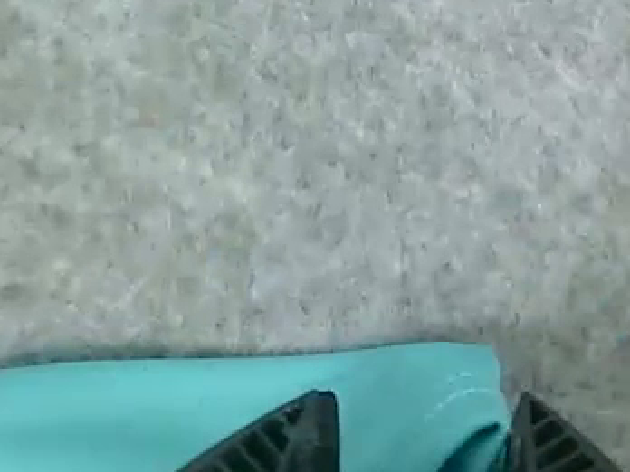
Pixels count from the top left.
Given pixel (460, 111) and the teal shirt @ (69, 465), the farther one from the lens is pixel (460, 111).
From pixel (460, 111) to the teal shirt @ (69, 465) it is 9.9 centimetres.
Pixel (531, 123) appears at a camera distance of 16.5 centimetres.
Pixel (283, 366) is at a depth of 15.2 centimetres.
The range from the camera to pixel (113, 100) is 16.4 centimetres.
